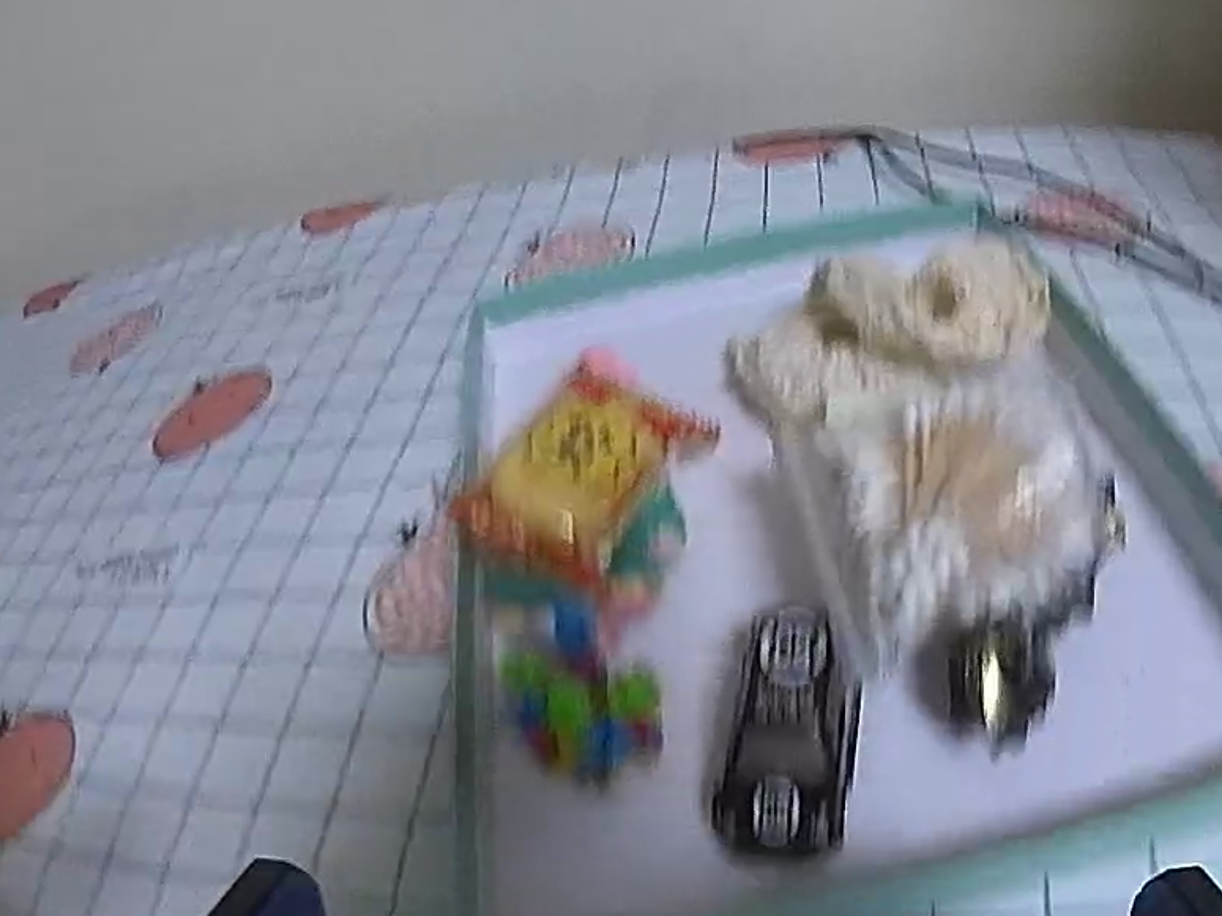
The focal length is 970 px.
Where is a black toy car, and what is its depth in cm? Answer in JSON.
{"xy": [792, 751], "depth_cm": 23.4}
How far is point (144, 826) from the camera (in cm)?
27.7
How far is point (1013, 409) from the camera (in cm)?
25.0
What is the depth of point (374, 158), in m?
0.60
